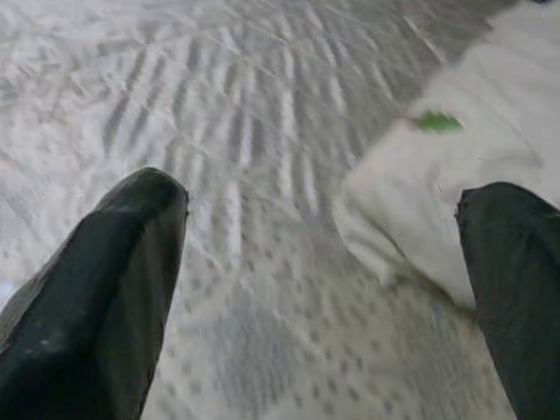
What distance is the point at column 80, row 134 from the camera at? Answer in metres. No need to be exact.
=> 0.55 m
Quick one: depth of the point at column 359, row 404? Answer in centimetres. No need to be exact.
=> 38 cm
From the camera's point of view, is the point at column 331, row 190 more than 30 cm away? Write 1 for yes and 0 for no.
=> 1
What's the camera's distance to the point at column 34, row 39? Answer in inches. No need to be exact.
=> 26 in
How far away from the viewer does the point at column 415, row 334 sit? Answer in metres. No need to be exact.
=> 0.43 m
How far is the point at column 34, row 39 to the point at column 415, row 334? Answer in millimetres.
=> 604 mm
